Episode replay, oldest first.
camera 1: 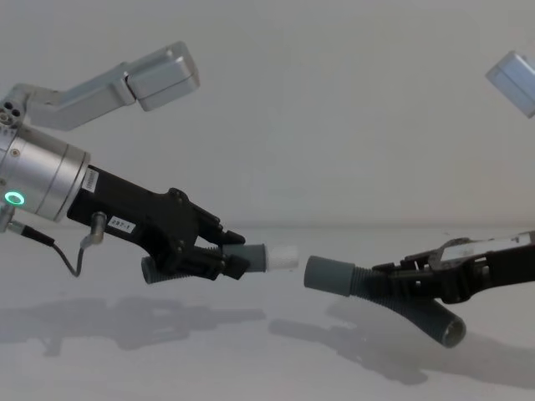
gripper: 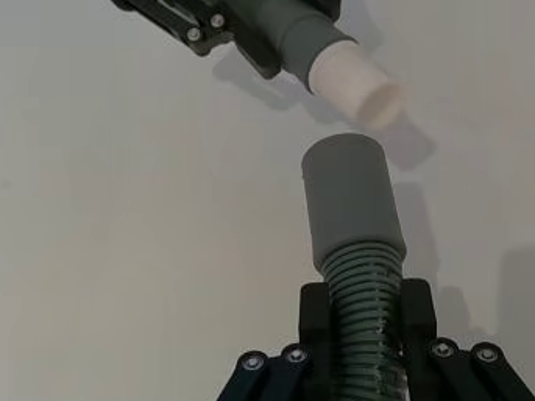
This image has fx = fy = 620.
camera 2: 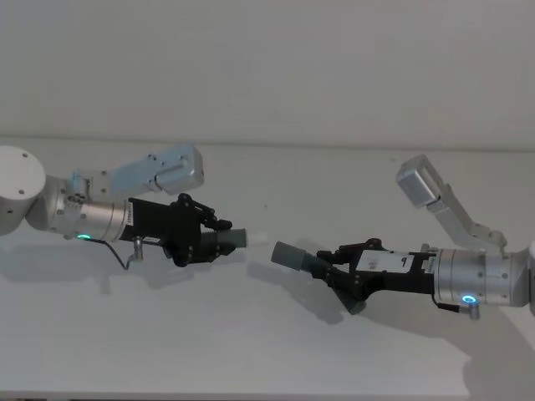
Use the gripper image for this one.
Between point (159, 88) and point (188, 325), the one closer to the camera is point (188, 325).
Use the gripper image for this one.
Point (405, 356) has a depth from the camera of 15 cm.
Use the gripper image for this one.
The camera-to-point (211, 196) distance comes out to 29 cm.
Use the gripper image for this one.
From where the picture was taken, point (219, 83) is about 34 cm away.
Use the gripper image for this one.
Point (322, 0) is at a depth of 21 cm.
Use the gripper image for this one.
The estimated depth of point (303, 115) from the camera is 31 cm.
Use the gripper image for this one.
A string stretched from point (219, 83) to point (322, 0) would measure 13 cm.
